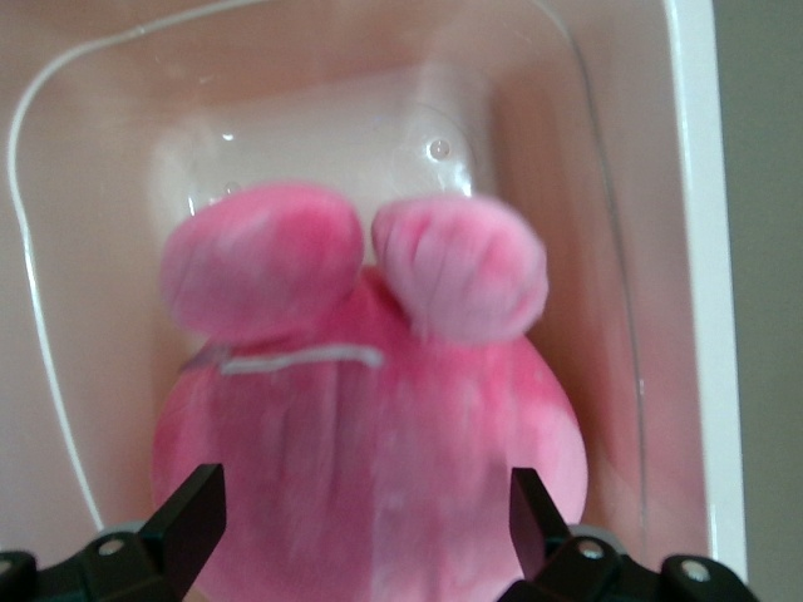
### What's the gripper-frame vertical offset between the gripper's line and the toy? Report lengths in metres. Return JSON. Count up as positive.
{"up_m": 0.025}

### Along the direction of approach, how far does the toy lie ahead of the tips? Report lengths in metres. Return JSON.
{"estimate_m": 0.009}

